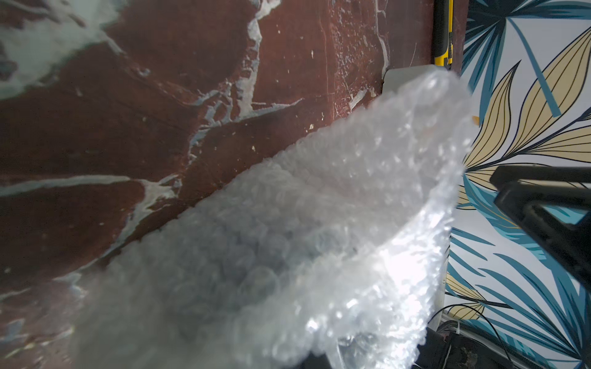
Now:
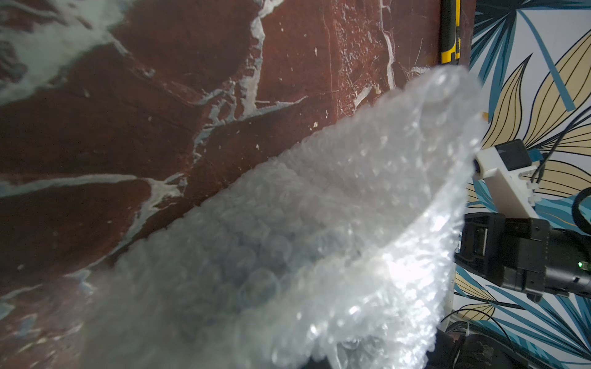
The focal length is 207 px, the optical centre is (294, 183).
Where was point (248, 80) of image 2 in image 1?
[245, 82]
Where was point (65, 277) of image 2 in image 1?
[54, 281]
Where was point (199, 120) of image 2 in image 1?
[194, 121]
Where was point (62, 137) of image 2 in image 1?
[53, 137]
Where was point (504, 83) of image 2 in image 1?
[494, 89]
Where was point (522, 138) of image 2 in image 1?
[511, 142]
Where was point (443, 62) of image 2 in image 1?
[436, 67]
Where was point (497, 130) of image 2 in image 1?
[487, 134]
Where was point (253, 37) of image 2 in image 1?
[250, 39]
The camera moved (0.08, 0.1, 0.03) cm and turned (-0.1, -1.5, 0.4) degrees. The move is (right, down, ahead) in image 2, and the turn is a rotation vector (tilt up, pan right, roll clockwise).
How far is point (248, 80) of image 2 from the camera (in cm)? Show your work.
Match in image 1: (245, 82)
Lens distortion: small, but non-square pixels can throw off triangulation
Depth by eye ≈ 13.1 cm
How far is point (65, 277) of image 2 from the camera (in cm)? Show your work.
Match in image 1: (54, 281)
Lens distortion: small, but non-square pixels can throw off triangulation
Depth by eye ≈ 9.2 cm
